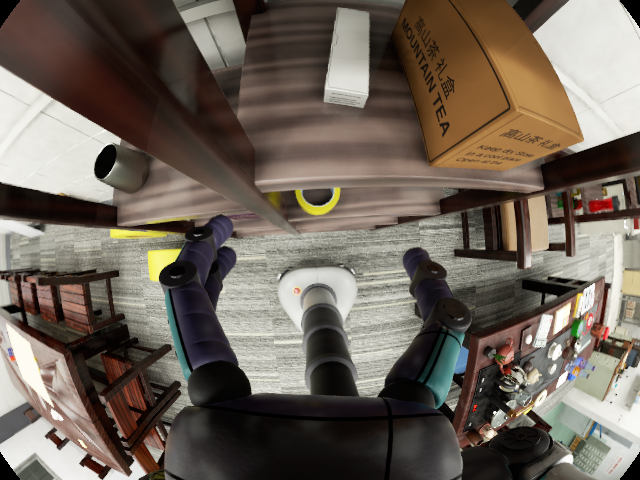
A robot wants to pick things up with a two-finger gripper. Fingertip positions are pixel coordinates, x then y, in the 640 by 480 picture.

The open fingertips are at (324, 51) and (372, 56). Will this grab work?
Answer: Yes

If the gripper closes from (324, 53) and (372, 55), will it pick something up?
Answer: Yes

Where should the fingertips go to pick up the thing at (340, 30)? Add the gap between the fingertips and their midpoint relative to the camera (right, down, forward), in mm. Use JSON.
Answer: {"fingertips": [[322, 50], [374, 58]], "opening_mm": 66, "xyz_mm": [36, -231, 220]}

